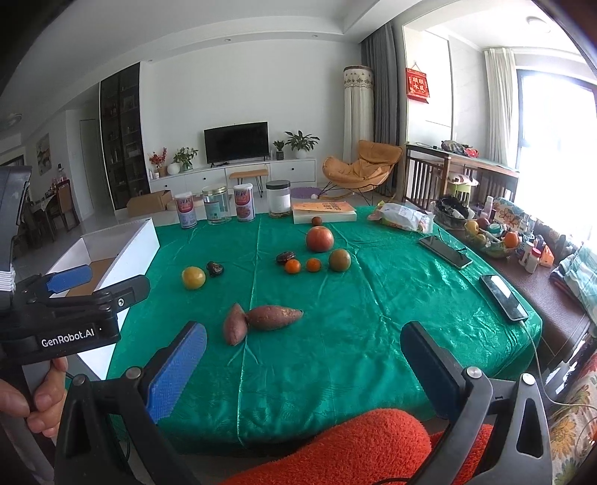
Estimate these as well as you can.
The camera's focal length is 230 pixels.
Pick the nearer of the spot at pixel (310, 182) and the spot at pixel (205, 243).

the spot at pixel (205, 243)

Pick the nearer of the spot at pixel (395, 200) and the spot at pixel (240, 283).

the spot at pixel (240, 283)

What's the depth of the spot at pixel (180, 182) in this frame?

2.69 m

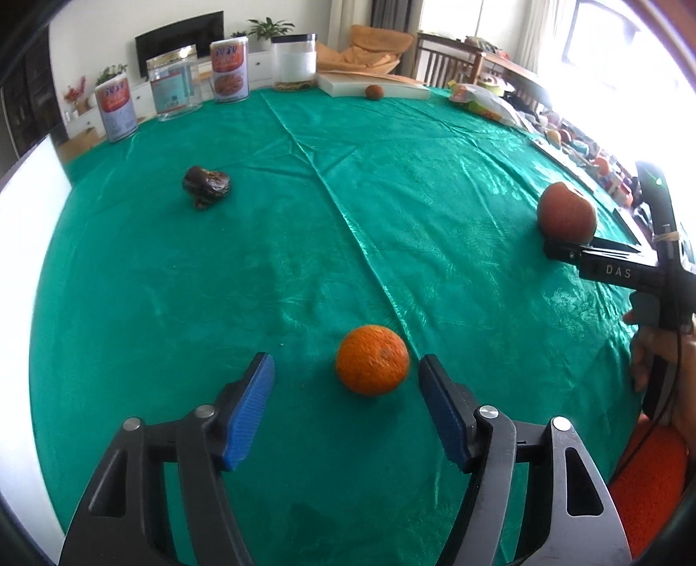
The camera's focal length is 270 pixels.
Pick the nearer of the spot at pixel (232, 429) and the spot at pixel (513, 148).

the spot at pixel (232, 429)

Pick the nearer of the spot at pixel (318, 220) and the spot at pixel (397, 415).

the spot at pixel (397, 415)

What's the depth of the spot at pixel (433, 220) in this frame?

0.19 m

